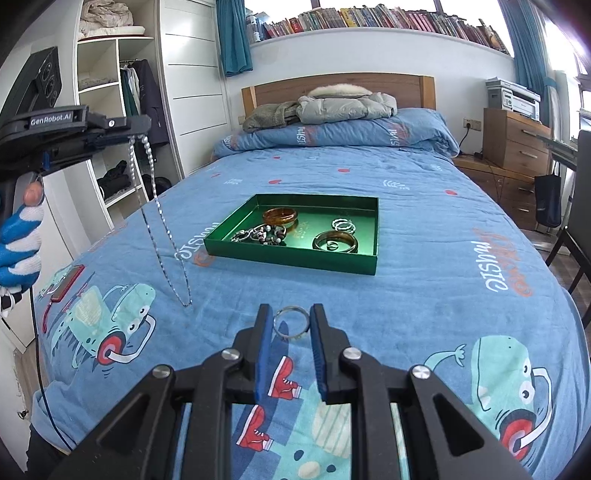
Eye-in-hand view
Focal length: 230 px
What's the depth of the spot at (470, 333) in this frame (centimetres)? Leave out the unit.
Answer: 19.7
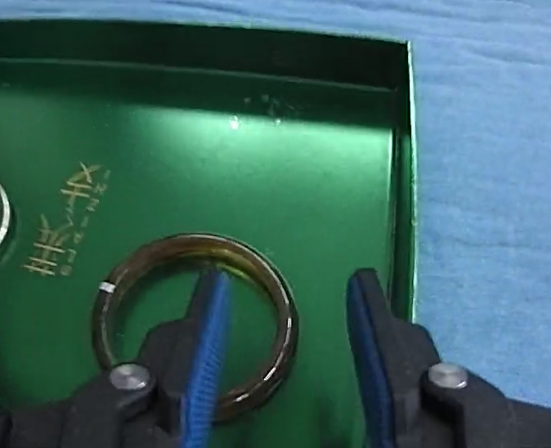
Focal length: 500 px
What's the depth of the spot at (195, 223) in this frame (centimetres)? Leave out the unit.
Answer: 21.3
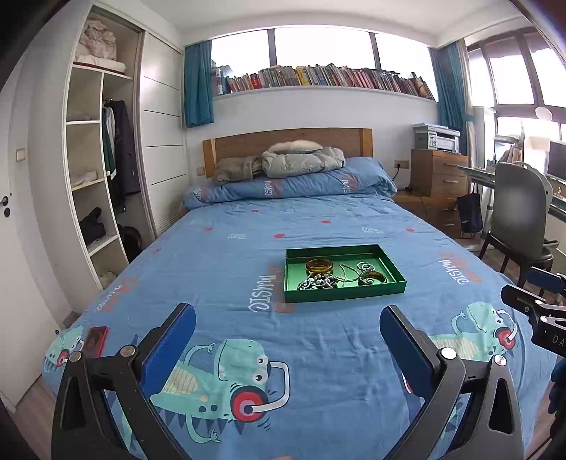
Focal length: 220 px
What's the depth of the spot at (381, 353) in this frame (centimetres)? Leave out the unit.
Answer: 32.8
